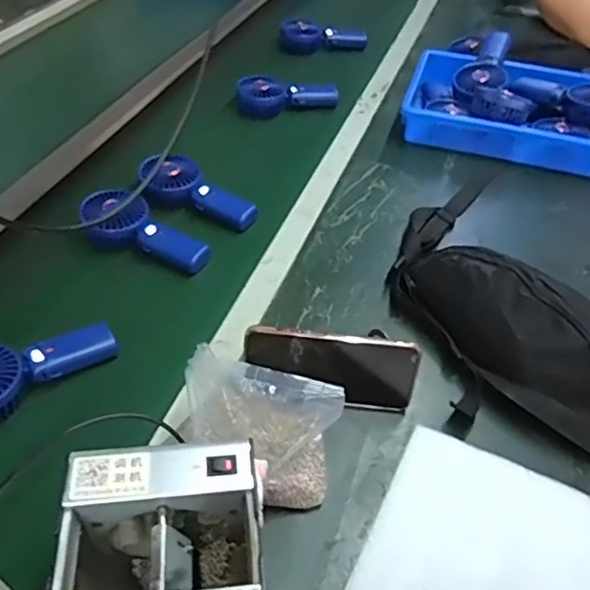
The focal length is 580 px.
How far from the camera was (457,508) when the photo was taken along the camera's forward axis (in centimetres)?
51.2

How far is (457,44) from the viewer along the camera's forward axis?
45.53 inches

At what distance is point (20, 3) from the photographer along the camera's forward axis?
1.462 metres

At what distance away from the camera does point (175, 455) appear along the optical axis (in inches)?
15.14

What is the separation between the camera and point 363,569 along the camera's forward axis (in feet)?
1.552

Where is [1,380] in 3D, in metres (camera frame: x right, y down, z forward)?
(-0.292, 0.085, 0.567)

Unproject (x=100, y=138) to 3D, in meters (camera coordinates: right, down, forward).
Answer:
(-0.319, -0.256, 0.951)

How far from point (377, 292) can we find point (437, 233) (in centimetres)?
13.2

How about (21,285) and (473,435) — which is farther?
(21,285)

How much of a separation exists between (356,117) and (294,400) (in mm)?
678

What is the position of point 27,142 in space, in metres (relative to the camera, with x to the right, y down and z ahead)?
(-0.728, -0.414, 1.577)

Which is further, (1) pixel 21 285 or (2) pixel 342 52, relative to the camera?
(2) pixel 342 52

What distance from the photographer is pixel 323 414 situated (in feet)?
1.574

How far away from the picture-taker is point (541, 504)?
514 millimetres

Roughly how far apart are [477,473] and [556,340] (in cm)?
15.8

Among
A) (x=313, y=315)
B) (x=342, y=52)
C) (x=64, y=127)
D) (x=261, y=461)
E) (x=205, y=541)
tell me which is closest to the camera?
(x=205, y=541)

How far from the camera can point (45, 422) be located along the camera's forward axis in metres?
0.589

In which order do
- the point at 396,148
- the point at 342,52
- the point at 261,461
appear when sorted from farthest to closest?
the point at 342,52 → the point at 396,148 → the point at 261,461

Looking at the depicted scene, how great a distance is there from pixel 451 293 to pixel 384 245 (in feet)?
0.516

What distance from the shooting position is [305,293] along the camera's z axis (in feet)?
2.289

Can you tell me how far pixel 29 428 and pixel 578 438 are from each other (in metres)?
0.546

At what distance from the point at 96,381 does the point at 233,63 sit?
756 millimetres

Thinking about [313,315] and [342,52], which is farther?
[342,52]
